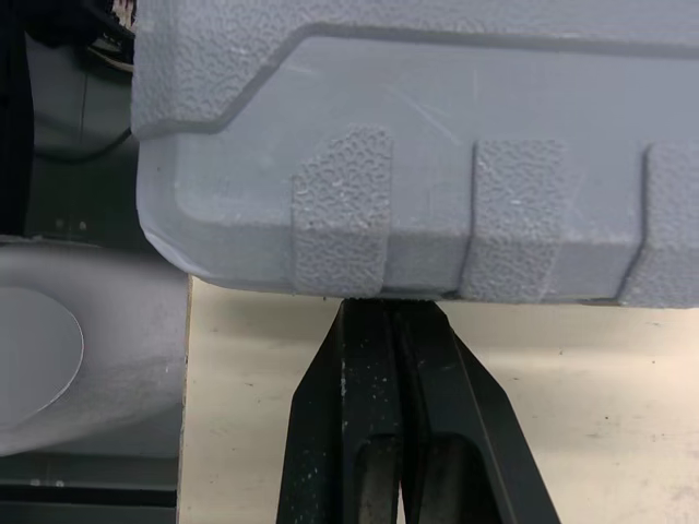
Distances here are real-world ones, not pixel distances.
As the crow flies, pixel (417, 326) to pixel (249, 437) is six centimetres.
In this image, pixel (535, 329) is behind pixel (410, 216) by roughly five centimetres.
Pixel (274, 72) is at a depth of six centimetres.
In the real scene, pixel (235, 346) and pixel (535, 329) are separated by eight centimetres, point to point.
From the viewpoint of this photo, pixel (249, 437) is eleven centimetres away.
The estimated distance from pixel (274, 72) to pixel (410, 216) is three centimetres.
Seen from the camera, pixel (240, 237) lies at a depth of six centimetres.
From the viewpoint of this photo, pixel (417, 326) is seven centimetres away.
